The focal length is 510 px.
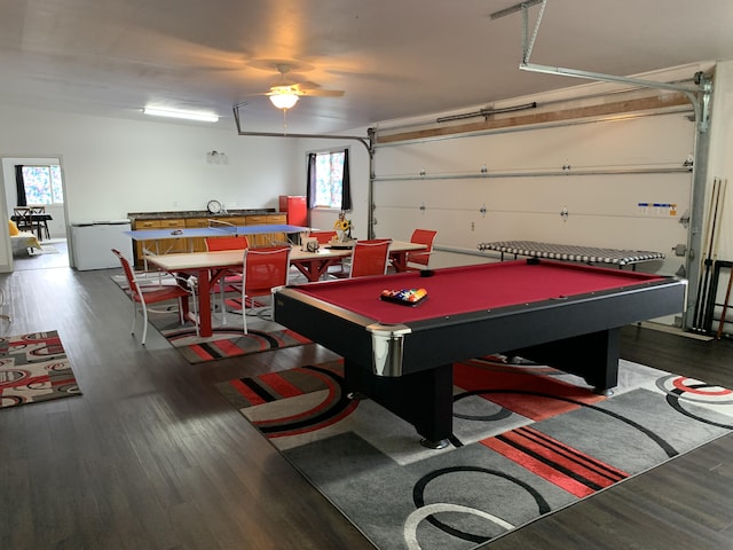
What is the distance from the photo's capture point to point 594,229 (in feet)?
19.2

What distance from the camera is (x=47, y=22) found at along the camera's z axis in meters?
3.77

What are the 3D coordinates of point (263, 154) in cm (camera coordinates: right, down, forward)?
(-227, -267, 1138)

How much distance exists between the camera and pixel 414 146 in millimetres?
8484

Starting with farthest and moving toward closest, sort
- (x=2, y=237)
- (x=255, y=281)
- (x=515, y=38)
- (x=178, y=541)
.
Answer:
(x=2, y=237) → (x=255, y=281) → (x=515, y=38) → (x=178, y=541)

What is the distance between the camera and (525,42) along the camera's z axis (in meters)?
3.36

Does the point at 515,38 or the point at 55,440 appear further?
the point at 515,38

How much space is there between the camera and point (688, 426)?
10.1 ft

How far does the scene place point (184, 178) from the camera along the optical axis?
10297 mm

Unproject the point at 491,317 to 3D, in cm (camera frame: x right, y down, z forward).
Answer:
(63, 22, 259)

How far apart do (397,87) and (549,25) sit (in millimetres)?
2525

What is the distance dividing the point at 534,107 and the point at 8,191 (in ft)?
46.9

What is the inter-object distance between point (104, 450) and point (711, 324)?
5319 millimetres

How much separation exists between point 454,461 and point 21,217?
578 inches

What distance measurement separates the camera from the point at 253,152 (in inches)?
441

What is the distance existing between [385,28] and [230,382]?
2.84 meters

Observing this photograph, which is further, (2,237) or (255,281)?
(2,237)

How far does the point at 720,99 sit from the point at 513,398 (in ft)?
11.7

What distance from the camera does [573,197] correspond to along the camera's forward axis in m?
6.04

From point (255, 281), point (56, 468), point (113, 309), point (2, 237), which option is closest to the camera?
point (56, 468)

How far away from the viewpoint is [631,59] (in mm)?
4633

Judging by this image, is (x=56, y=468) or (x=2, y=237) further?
(x=2, y=237)

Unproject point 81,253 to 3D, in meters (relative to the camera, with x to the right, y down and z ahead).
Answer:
(-4.89, -0.36, 8.84)
